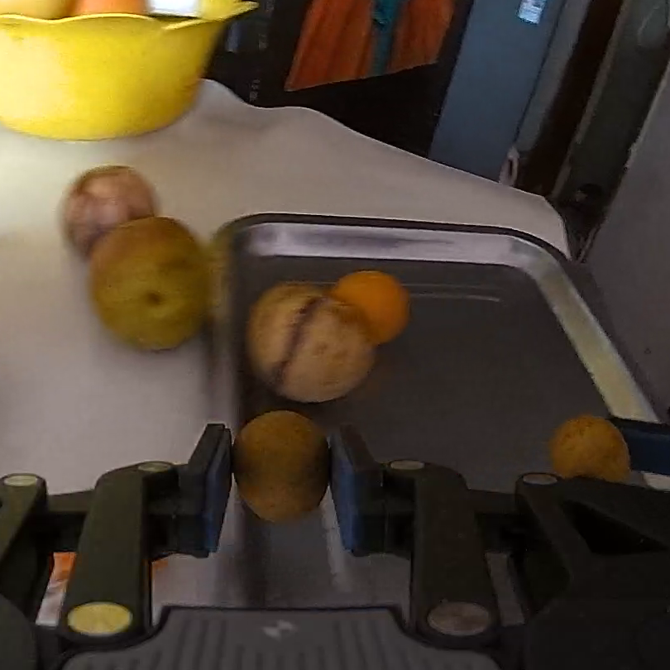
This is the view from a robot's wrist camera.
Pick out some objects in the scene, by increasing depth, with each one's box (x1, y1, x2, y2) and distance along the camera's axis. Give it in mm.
- yellow oval fruit: [549, 415, 631, 482]; 168 mm
- yellow oval fruit: [90, 217, 209, 351]; 217 mm
- small orange fruit: [330, 270, 409, 345]; 256 mm
- gray metal tray: [214, 215, 656, 605]; 282 mm

